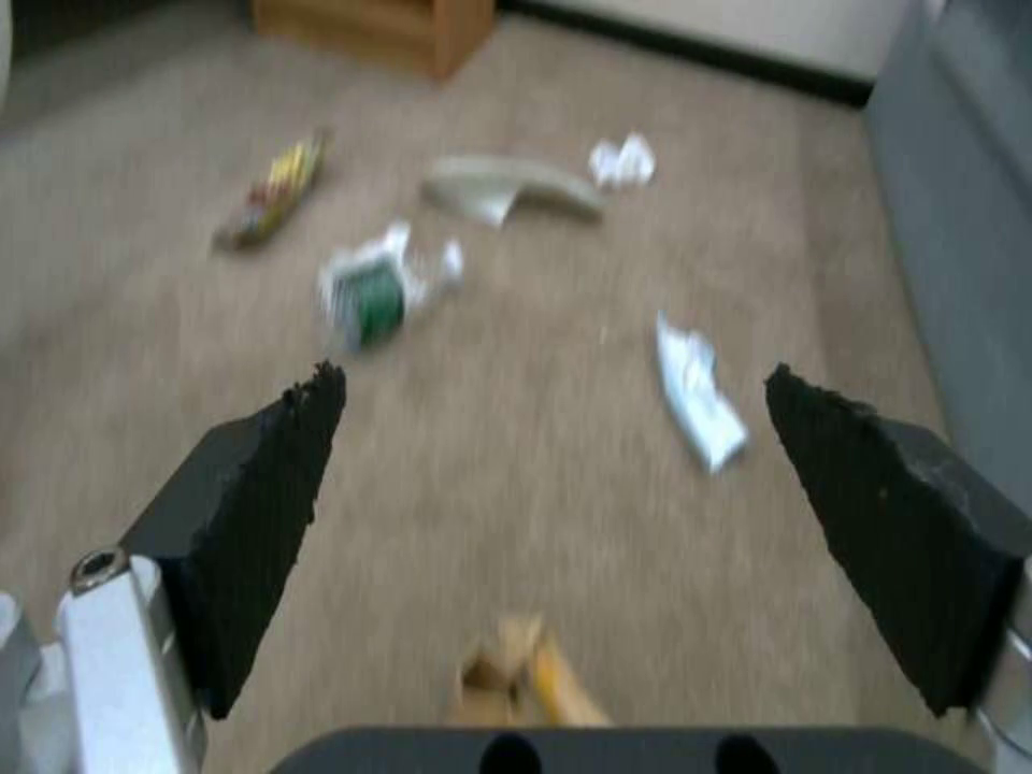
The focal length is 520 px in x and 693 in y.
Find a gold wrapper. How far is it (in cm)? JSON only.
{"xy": [273, 188], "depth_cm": 69.1}
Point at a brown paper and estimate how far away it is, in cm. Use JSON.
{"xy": [527, 672], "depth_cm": 32.4}
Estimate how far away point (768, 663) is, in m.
0.41
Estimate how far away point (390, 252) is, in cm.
63.9
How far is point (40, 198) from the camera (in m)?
0.66
